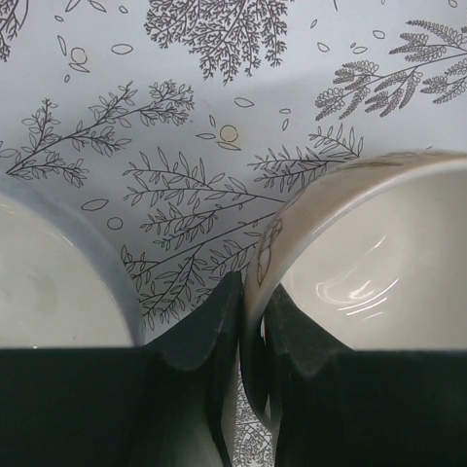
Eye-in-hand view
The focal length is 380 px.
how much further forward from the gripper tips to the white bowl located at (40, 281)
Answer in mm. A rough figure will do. 8
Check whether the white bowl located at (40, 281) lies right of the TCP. no
